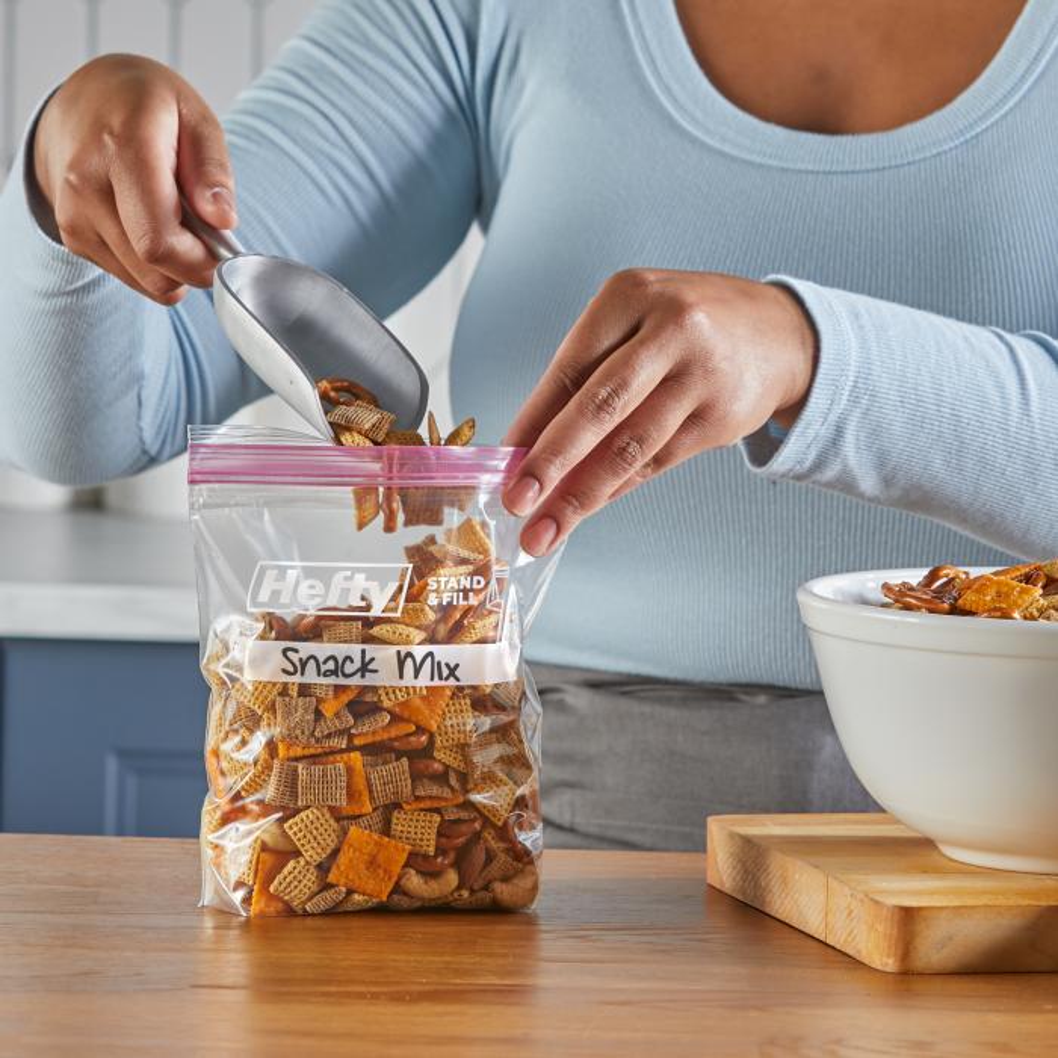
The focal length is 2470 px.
### In this picture, how far from the camera is the clear plastic bag @ (366,676)? Tell me briefly.
I'd say 1039 millimetres.

### Let me know the depth of the metal scoop @ (307,333). Tell me briefly.
Roughly 1208 millimetres from the viewpoint.

### Could you estimate how far the pink zipper strip @ (348,464) is from the camera? Tell me briefly.
1054 millimetres or so.

